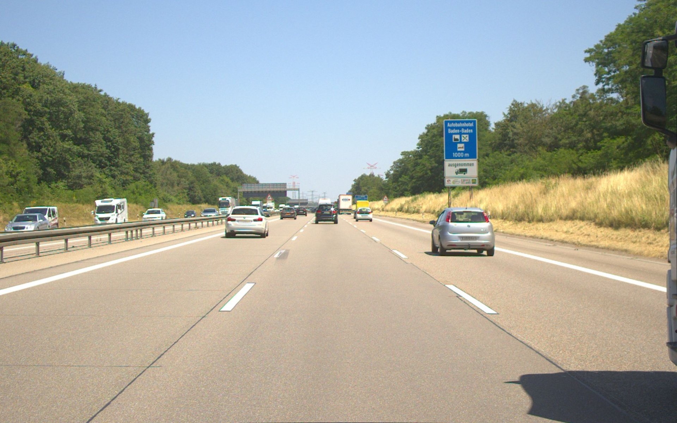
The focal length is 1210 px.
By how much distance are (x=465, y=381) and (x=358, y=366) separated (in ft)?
4.21

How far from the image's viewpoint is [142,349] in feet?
41.5

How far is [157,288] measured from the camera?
70.0 ft

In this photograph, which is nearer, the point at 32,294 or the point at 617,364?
the point at 617,364

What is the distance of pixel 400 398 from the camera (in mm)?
9604

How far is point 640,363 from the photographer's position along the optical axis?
39.0ft

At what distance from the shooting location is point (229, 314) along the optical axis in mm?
16627

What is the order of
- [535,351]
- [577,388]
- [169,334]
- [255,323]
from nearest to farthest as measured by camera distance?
[577,388] < [535,351] < [169,334] < [255,323]

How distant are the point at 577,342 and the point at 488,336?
3.50ft

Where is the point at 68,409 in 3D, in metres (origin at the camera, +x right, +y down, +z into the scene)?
(-1.96, 1.48, 8.88)

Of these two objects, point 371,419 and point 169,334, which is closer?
point 371,419

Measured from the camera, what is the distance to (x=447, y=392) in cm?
988

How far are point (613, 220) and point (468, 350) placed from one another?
40.1 meters

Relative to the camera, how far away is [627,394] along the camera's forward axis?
9914mm

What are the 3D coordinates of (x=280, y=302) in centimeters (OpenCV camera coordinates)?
(-87, 147, 1888)

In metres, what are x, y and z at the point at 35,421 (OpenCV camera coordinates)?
(-2.13, 1.51, 8.57)

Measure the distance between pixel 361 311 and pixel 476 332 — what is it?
3014mm

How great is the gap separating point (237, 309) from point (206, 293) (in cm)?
300

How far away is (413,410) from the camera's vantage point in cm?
903

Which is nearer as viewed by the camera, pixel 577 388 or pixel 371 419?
pixel 371 419

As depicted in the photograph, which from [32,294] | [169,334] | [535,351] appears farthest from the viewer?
[32,294]

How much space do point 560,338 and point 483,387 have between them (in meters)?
4.11

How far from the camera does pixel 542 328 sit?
15245 mm
